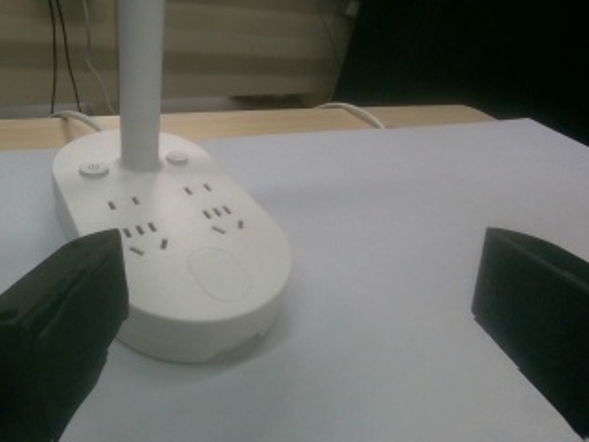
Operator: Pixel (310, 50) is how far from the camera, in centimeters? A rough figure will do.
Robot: 162 cm
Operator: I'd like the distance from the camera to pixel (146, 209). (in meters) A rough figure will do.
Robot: 0.21 m
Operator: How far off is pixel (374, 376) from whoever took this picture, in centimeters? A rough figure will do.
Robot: 19 cm
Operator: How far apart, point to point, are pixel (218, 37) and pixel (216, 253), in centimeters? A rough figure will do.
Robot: 139 cm
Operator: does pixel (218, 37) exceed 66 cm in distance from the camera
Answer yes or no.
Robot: yes
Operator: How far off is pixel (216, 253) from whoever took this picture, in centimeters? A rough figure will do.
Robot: 19 cm
